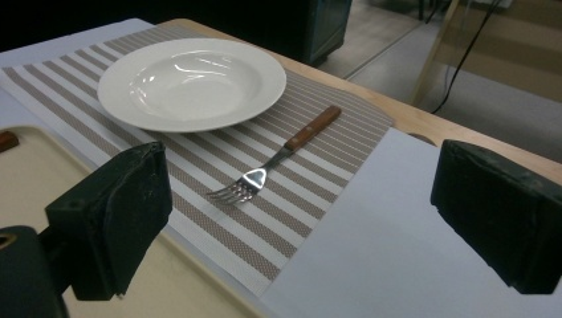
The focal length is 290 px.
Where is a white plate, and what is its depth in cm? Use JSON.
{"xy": [192, 80], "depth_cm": 38.7}
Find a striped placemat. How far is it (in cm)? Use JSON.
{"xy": [318, 179], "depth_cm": 28.5}
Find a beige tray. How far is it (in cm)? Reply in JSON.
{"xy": [27, 179], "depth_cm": 25.8}
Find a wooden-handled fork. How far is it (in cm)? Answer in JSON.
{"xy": [279, 155], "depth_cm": 29.9}
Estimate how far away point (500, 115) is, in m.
1.718
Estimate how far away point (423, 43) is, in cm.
237.8
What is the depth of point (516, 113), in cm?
175.0
